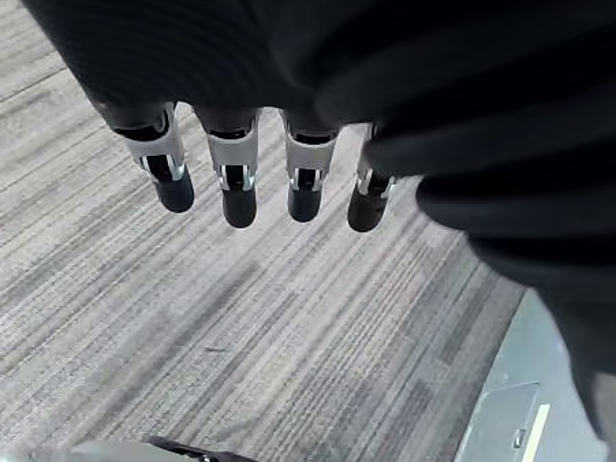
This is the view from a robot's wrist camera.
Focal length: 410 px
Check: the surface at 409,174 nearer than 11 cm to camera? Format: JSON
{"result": true}
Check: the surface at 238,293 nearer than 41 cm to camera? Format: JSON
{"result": false}
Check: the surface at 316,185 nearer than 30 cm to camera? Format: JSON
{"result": true}
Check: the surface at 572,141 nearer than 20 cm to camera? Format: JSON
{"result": true}
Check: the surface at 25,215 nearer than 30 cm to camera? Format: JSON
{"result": false}
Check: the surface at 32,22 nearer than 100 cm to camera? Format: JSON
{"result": true}
